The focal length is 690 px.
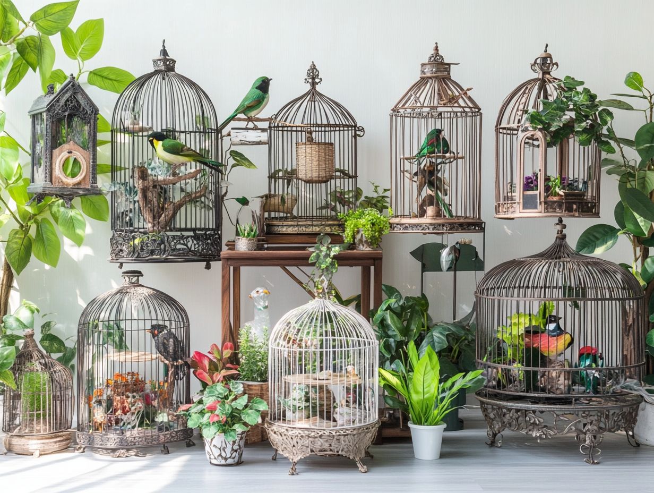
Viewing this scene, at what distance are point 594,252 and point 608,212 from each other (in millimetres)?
660

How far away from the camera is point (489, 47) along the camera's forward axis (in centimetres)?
433

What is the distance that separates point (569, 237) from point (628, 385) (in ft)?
3.86

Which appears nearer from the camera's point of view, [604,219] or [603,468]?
[603,468]

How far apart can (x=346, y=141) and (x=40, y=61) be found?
1.83 meters

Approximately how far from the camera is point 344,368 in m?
3.31

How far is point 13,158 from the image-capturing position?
3824 mm

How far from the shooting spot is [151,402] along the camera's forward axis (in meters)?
3.56

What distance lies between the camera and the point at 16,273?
3982 millimetres

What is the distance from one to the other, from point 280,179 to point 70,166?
46.6 inches

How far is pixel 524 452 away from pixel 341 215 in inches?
63.1

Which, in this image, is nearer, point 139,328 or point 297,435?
point 297,435

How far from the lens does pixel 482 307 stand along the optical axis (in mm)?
3736

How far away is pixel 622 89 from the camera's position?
4340 mm

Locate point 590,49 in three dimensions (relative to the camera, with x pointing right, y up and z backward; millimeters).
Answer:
(1659, 1241, -4332)

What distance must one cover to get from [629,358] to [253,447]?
204cm

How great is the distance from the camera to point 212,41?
429cm

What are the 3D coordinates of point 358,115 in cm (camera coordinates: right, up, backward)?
(20, 83, -433)

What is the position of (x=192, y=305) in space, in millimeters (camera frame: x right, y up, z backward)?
(-854, -372, -4355)

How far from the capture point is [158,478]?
10.3 feet

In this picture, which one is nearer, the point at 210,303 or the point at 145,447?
the point at 145,447
